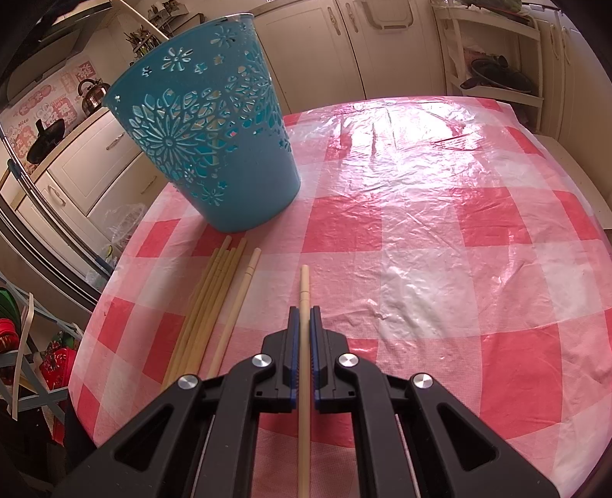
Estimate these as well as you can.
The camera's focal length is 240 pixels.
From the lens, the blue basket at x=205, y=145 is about 0.131 m away.
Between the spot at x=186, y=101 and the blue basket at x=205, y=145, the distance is 0.033 m.
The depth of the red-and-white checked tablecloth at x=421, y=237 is 0.140 m.
